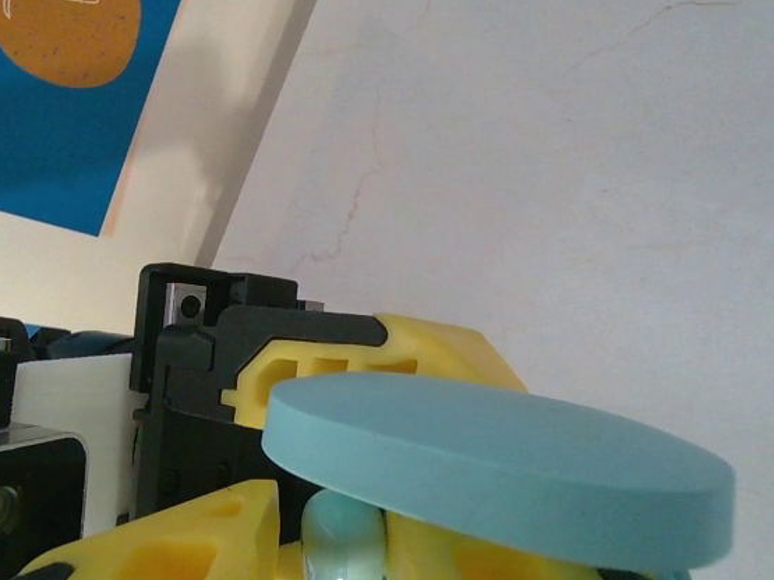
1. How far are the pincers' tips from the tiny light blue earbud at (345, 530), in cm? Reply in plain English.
The distance separating the tiny light blue earbud at (345, 530) from the fingertips is 0.7 centimetres.
